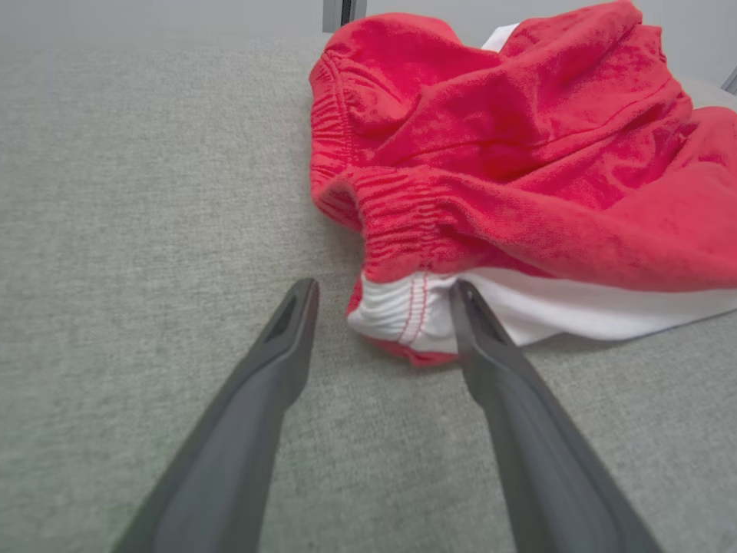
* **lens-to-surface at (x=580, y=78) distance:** 17.4 centimeters
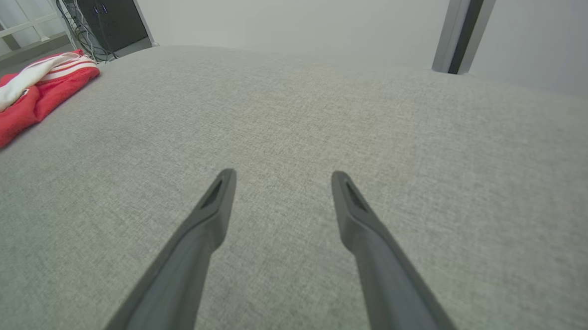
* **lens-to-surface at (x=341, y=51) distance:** 60.9 centimeters
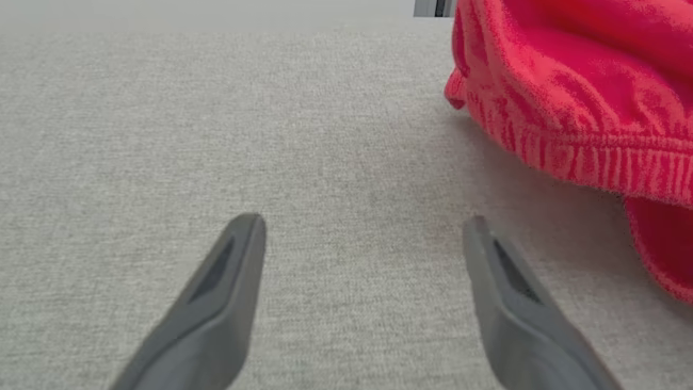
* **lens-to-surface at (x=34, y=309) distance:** 17.5 centimeters
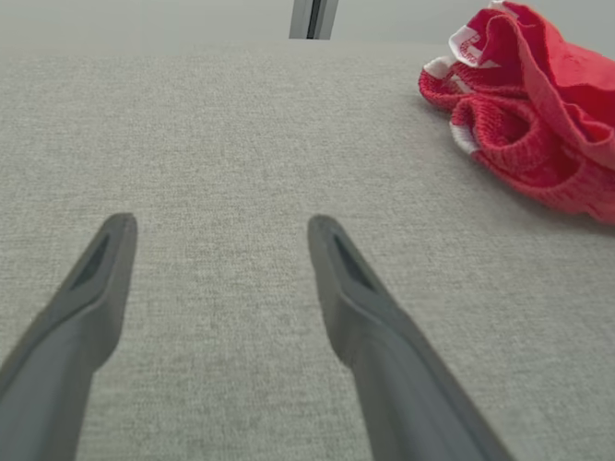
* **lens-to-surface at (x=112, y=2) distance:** 60.3 centimeters
